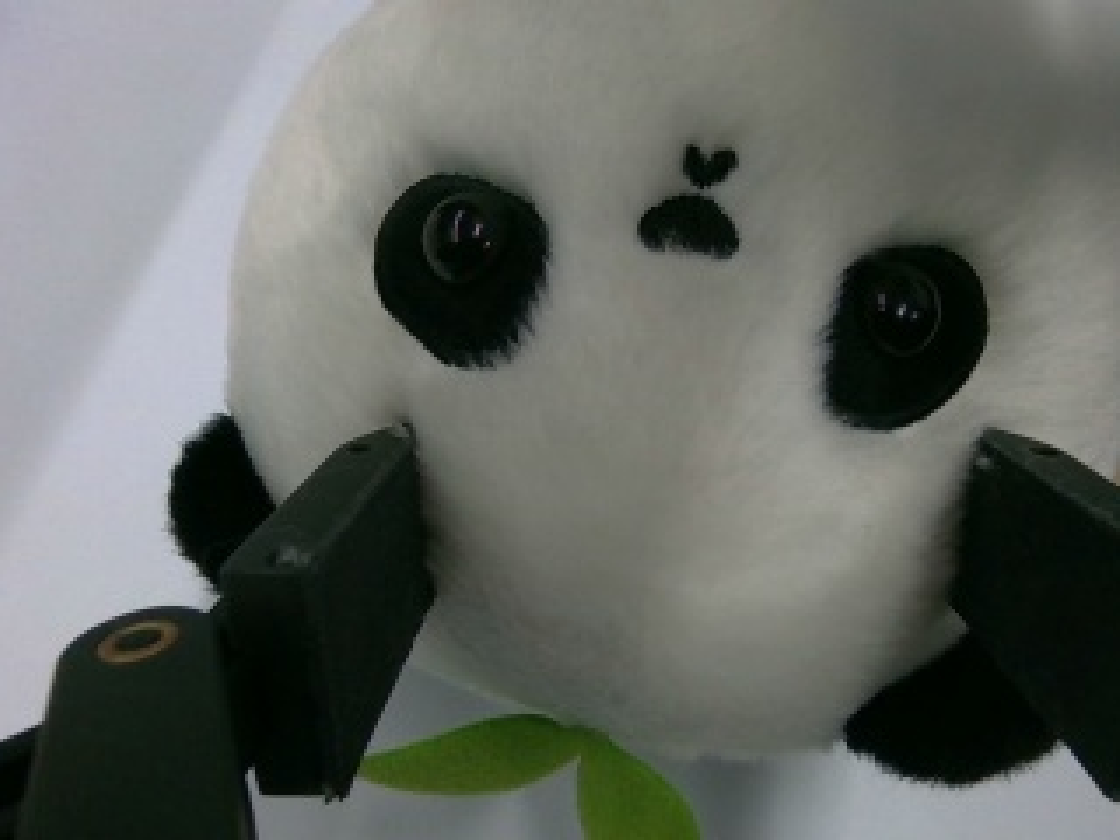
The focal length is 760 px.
### Is the green leaf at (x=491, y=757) farther from the camera than the panda toy? Answer farther if so, closer if not.
farther

### in the image, relative to the panda toy, is the green leaf left or right?
left

### Is the green leaf too wide to fit in a gripper that opens to 2.6 centimeters?
nope

